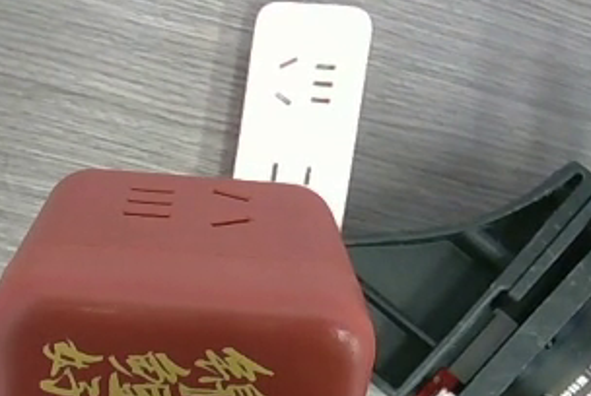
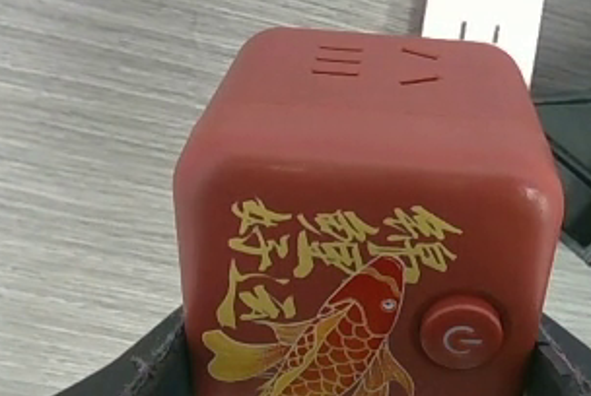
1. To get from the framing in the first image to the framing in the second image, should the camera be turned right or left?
left
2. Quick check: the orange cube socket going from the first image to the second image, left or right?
right
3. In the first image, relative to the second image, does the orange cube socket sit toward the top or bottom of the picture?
bottom
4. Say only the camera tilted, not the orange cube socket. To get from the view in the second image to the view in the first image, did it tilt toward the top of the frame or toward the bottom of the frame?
toward the top of the frame
